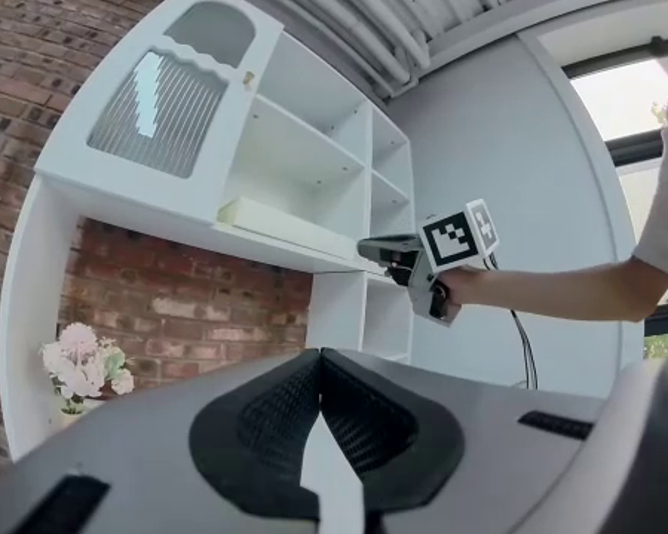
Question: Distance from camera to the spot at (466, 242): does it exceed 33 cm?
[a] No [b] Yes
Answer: [a] No

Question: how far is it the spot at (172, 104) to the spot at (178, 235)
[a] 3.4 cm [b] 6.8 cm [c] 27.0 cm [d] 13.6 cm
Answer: [c] 27.0 cm

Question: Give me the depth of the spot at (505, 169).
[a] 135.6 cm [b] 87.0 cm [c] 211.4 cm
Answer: [b] 87.0 cm

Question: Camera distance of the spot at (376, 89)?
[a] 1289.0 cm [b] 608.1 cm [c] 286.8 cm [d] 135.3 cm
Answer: [d] 135.3 cm

